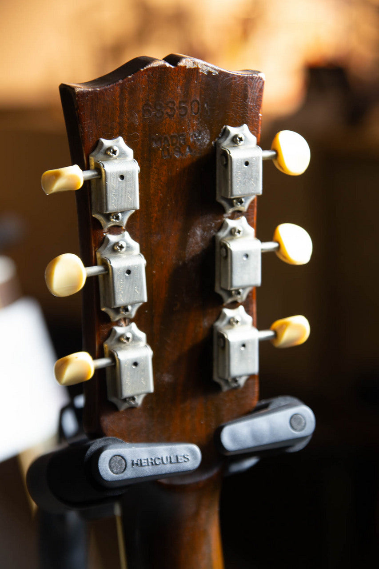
- the vintage tuning peg at (249, 255) range from camera (inches): 15.5
- Euclidean the tuning machine at (109, 273)–the vintage tuning peg at (249, 255) (inches): 2.3
- estimated 3D distance, the back of headstock at (165, 238) to the yellow tuner button at (291, 152) (inches): 2.3
- 3D dist pixel (153, 166) to pixel (100, 268) (inches): 1.7
- Euclidean pixel (221, 130)–pixel (291, 254) (inches): 2.3
- pixel (221, 130) depth (inches): 15.1
- the back of headstock at (165, 238) depth (from camera) (inches): 15.3
